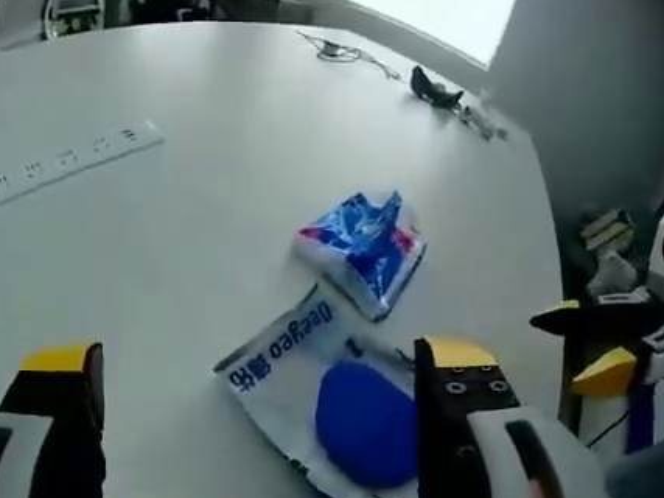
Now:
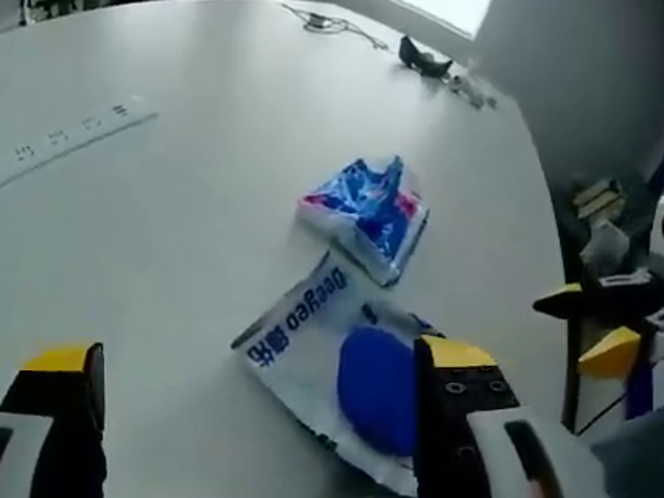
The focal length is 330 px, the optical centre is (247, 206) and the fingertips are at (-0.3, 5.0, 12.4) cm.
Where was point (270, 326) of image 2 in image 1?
[252, 354]
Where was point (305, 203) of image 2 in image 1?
[300, 235]
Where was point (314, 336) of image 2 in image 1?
[297, 365]
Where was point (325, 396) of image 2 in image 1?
[303, 424]
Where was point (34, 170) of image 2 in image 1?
[43, 187]
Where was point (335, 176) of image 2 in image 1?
[333, 210]
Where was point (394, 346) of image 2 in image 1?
[377, 379]
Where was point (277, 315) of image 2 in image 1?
[261, 343]
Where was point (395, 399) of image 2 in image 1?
[374, 432]
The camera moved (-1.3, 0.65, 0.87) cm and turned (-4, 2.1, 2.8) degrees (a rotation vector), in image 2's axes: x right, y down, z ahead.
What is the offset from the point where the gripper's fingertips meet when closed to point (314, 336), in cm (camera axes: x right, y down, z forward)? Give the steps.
Same point in image 1: (297, 365)
Lens distortion: large, but it mostly cancels out here
With the camera's turn undone = (297, 365) rotated by (4, -2.1, -2.8) degrees = (290, 335)
Parallax in x = 290 - 314 = -24 px
Pixels from centre = 290 - 247 = 43 px
Depth = (focal length · move right - pixels from centre · move ahead) / parallax = (330 · (-1.3) - 43 · 0.87) / (-24) = (-429 - 37.41) / (-24) = -466.41 / (-24) = 19.4 cm
Right of the camera ≈ 4.3 cm
Down from the camera ≈ 8.2 cm
Offset = (right, down, depth) - fingertips = (4.3, 8.2, 19.4) - (-0.3, 5.0, 12.4) = (4.6, 3.2, 7.0) cm
Would closing now pinch that exact spot? no
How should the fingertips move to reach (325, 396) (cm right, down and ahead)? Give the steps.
Same point in image 1: (303, 424)
Lens distortion: large, but it mostly cancels out here
With the camera's turn undone = (303, 424) rotated by (4, -2.1, -2.8) degrees = (298, 389)
Parallax in x = 298 - 325 = -27 px
Pixels from centre = 298 - 247 = 51 px
Depth = (focal length · move right - pixels from centre · move ahead) / parallax = (330 · (-1.3) - 51 · 0.87) / (-27) = (-429 - 44.37) / (-27) = -473.37 / (-27) = 17.5 cm
Right of the camera ≈ 4.8 cm
Down from the camera ≈ 11.7 cm
Offset = (right, down, depth) - fingertips = (4.8, 11.7, 17.5) - (-0.3, 5.0, 12.4) = (5.1, 6.7, 5.1) cm
Would closing now pinch that exact spot? no
